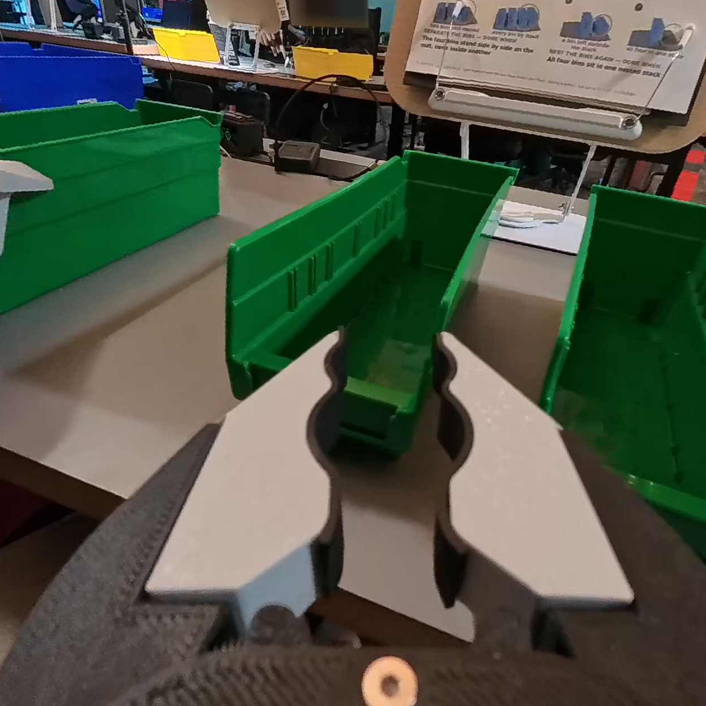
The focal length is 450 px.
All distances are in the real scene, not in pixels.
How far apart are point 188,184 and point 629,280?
1.411ft

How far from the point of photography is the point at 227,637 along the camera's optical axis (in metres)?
0.062

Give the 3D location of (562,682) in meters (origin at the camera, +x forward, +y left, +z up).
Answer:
(0.047, -0.024, -0.037)

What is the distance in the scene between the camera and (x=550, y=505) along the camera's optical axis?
7.2 centimetres

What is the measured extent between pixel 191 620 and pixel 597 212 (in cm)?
41.3

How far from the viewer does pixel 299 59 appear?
77.45 inches

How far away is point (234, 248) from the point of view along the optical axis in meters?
0.210

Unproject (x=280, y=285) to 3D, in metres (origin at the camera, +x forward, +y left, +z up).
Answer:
(0.249, 0.037, 0.035)

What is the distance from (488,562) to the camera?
0.211 ft

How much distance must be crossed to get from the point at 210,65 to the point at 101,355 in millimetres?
2192

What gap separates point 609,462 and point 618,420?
0.044 m

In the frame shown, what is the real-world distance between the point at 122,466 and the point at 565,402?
0.264 metres

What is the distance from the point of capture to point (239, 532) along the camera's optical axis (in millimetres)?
72

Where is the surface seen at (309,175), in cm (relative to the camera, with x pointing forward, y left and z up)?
(72.4, 6.0, 27.3)

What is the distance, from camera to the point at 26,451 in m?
0.241

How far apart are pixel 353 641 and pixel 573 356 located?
10.02 inches

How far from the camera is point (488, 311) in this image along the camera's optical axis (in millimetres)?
391

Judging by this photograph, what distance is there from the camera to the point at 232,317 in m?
0.220
